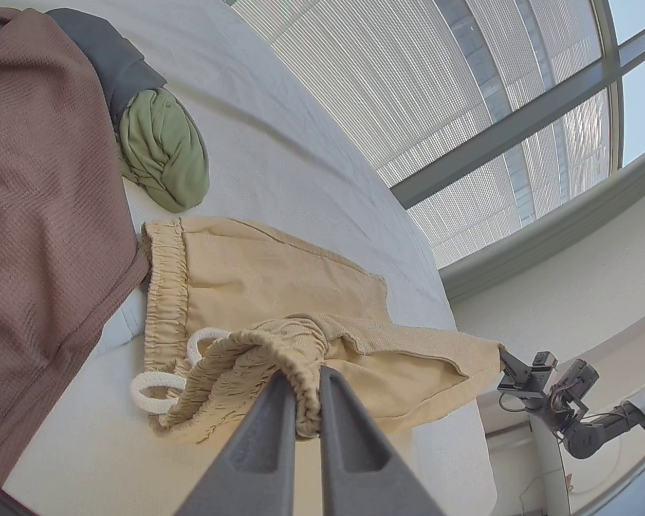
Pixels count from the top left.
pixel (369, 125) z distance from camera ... 125.0 centimeters
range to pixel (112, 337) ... 13.9 centimeters
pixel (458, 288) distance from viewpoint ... 191.2 centimeters
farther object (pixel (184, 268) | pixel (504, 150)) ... pixel (504, 150)
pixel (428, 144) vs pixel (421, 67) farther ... pixel (428, 144)
